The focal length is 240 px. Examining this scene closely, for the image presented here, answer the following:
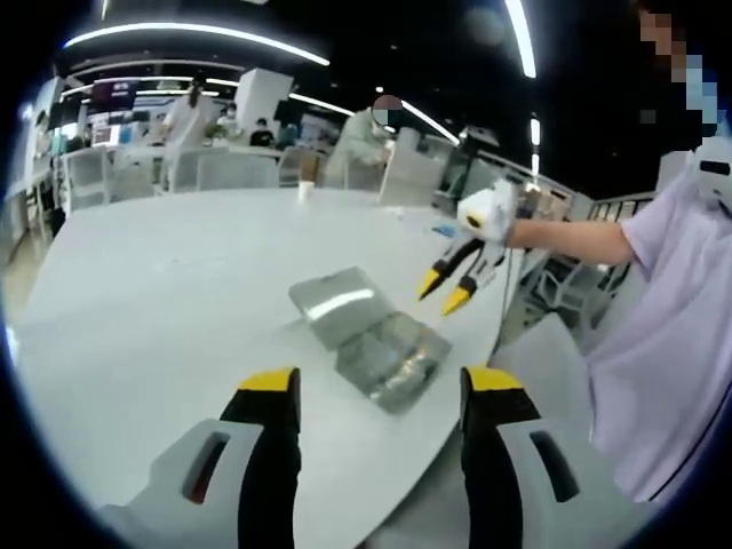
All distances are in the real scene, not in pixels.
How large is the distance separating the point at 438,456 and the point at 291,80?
5638 millimetres

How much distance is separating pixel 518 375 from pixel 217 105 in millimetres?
5760

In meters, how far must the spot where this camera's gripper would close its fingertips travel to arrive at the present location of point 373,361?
0.217

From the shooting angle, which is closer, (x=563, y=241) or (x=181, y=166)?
(x=563, y=241)

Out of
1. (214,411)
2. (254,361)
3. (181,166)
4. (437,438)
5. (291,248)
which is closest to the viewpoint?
(214,411)

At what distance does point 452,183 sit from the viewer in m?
2.063

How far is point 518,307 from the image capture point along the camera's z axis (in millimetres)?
2350

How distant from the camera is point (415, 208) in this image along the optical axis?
166.3 centimetres

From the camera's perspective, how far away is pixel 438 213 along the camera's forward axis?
1.782 m

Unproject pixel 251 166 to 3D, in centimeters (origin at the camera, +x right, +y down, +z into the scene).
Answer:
(-63.2, -51.5, 104.8)

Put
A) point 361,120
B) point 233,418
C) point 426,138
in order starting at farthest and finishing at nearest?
point 426,138
point 361,120
point 233,418

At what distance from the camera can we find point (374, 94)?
3.994m

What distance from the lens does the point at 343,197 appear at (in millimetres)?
1368

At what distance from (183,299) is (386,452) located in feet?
1.351

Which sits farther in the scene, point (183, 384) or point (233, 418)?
point (183, 384)

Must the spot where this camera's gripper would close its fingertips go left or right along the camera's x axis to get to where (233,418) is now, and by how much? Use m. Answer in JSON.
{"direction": "left", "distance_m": 0.044}

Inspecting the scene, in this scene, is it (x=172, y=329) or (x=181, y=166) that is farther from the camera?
(x=181, y=166)

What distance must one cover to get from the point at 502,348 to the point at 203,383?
20.98 inches

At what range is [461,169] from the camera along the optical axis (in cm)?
204.5

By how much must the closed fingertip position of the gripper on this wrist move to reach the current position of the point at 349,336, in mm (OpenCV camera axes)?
(-35, 52, 224)

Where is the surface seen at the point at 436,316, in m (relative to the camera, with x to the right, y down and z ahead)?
(0.140, 0.111, 0.537)

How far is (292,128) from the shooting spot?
3299mm

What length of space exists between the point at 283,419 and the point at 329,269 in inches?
21.07

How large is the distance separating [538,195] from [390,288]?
16.840 ft

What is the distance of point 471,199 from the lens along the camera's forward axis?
30.8cm

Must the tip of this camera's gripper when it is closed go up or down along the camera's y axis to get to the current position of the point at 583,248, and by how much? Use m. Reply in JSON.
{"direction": "up", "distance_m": 0.082}

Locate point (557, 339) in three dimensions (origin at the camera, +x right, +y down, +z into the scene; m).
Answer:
(0.302, 0.118, 0.307)
